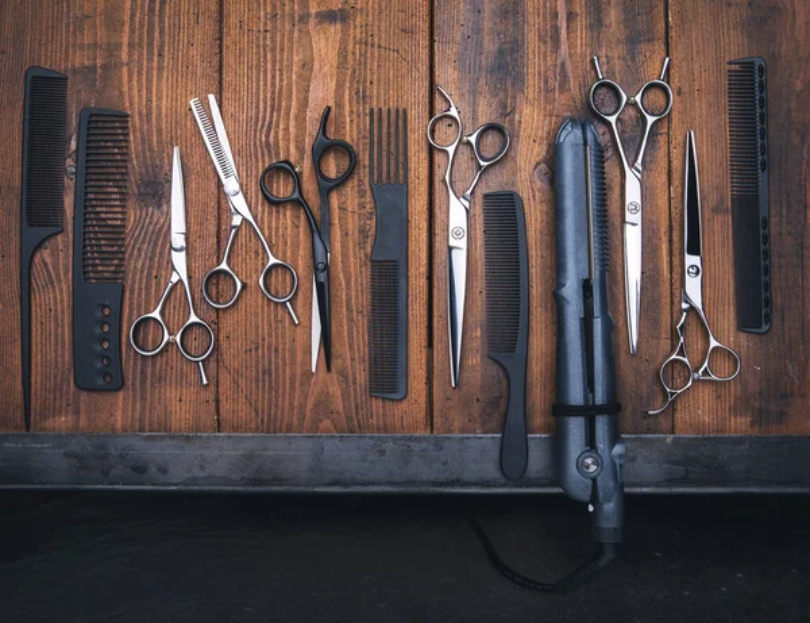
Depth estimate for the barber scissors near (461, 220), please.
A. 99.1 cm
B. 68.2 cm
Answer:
B.
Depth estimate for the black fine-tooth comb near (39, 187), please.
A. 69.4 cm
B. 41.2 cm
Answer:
A.
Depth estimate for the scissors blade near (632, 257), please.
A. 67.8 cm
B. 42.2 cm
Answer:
A.
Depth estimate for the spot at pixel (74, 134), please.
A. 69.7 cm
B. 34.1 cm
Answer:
A.
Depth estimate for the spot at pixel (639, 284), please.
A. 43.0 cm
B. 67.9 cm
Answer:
B.
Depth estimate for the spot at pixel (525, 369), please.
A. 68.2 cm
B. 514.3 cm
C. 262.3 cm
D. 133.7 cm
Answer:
A.
